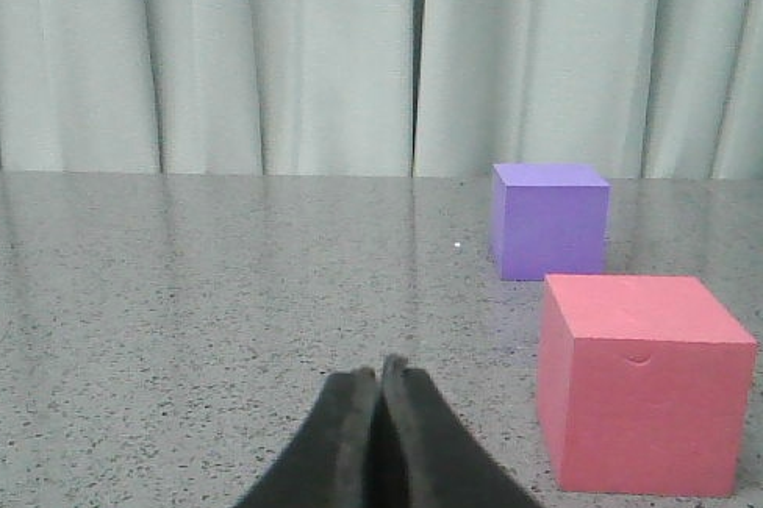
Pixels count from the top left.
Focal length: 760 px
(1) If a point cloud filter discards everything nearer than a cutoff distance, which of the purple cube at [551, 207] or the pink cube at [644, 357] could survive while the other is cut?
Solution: the purple cube
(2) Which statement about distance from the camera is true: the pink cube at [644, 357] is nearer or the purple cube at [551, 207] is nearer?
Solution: the pink cube is nearer
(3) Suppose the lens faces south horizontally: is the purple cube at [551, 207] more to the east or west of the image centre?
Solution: west
